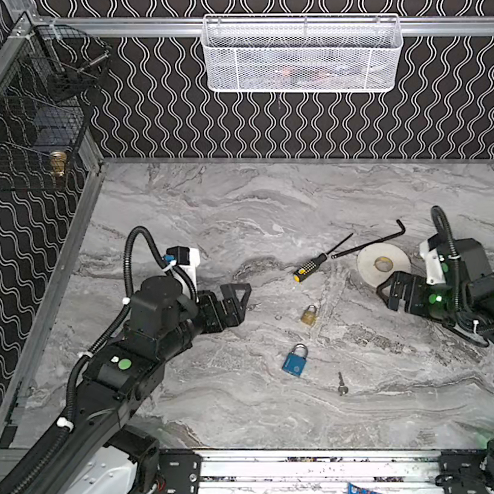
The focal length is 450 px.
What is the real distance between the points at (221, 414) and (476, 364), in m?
0.500
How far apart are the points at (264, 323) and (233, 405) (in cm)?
17.0
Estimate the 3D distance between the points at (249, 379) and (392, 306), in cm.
31.6
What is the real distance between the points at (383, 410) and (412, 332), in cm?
17.1
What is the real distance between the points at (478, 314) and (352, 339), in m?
0.351
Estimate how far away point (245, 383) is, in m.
0.859
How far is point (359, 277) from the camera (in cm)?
100.3
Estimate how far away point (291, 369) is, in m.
0.862
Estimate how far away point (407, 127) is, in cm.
118.7
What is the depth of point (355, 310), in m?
0.952
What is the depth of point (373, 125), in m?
1.176
